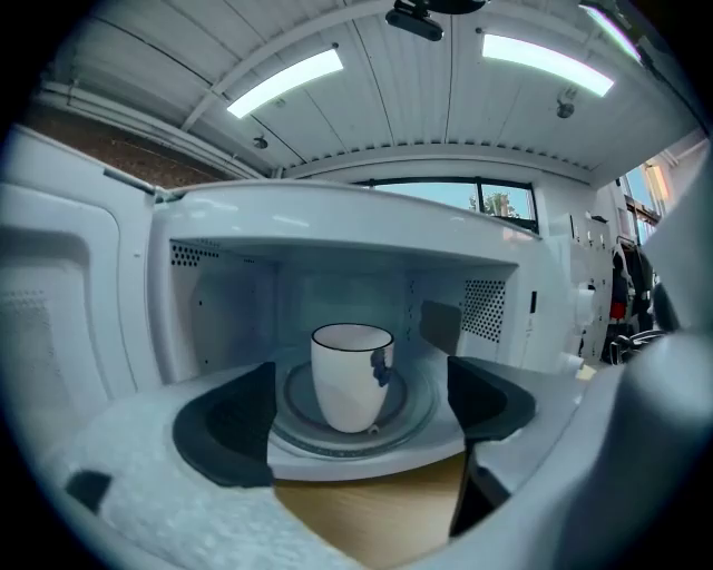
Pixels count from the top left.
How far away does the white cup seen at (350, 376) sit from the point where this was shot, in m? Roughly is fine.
0.12 m
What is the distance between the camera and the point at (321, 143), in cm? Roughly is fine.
194 cm
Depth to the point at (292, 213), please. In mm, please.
91 mm
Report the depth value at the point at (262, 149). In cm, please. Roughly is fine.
194 cm
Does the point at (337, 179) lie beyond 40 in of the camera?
yes
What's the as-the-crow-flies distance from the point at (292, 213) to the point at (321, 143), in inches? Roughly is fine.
108 in
